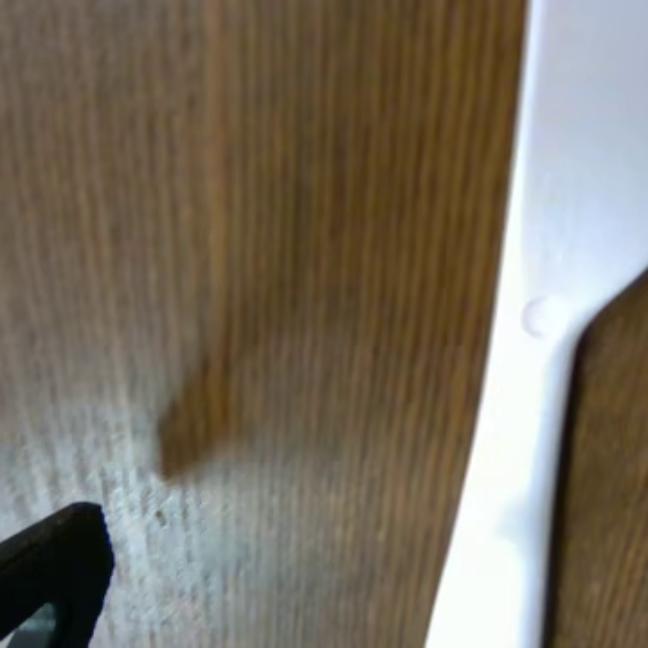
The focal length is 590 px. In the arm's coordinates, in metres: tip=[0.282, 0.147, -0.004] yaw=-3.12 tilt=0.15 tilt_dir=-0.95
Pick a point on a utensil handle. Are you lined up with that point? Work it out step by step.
Utensil handle: at (490, 593)
Spot straight below the gripper: (389, 504)
Gap right in the picture: about 0.019 m
Gap up in the picture: about -0.014 m
Picture right, in the arm's axes = (cos(yaw), sin(yaw)) = (cos(-3.12), sin(-3.12)) = (-1.000, -0.022)
Picture up, in the arm's axes = (-sin(yaw), cos(yaw)) = (0.022, -1.000)
Move = gap right * picture right + gap up * picture up = 0.019 * (-1.000, -0.022) + (-0.014) * (0.022, -1.000) = (-0.019, 0.014) m
New position = tip + move = (0.282, 0.147) + (-0.019, 0.014) = (0.263, 0.161) m
Distance to move = sqrt((-0.019)^2 + 0.014^2) = 0.024 m
Lined up (within 0.02 m)? 0.024 >= 0.02, so no
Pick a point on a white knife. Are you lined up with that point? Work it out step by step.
White knife: at (614, 51)
Spot straight below the gripper: (389, 504)
Gap right in the picture: about 0.029 m
Gap up in the picture: about 0.072 m
Picture right, in the arm's axes = (cos(yaw), sin(yaw)) = (cos(-3.12), sin(-3.12)) = (-1.000, -0.022)
Picture up, in the arm's axes = (-sin(yaw), cos(yaw)) = (0.022, -1.000)
Move = gap right * picture right + gap up * picture up = 0.029 * (-1.000, -0.022) + 0.072 * (0.022, -1.000) = (-0.027, -0.073) m
New position = tip + move = (0.282, 0.147) + (-0.027, -0.073) = (0.255, 0.074) m
Distance to move = sqrt((-0.027)^2 + (-0.073)^2) = 0.078 m
Lined up (within 0.02 m)? 0.078 >= 0.02, so no
